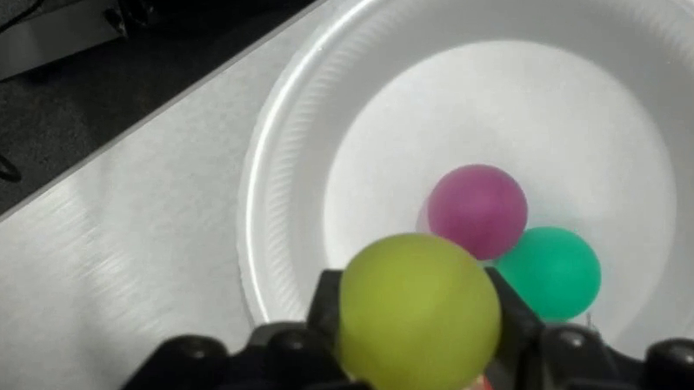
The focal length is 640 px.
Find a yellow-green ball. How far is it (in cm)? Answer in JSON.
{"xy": [419, 315], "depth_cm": 14.3}
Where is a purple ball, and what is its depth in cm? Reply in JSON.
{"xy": [478, 211], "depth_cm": 24.9}
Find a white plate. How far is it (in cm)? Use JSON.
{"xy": [507, 95], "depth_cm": 27.6}
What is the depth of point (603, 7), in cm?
26.3
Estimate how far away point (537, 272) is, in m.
0.254
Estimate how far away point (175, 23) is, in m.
1.022
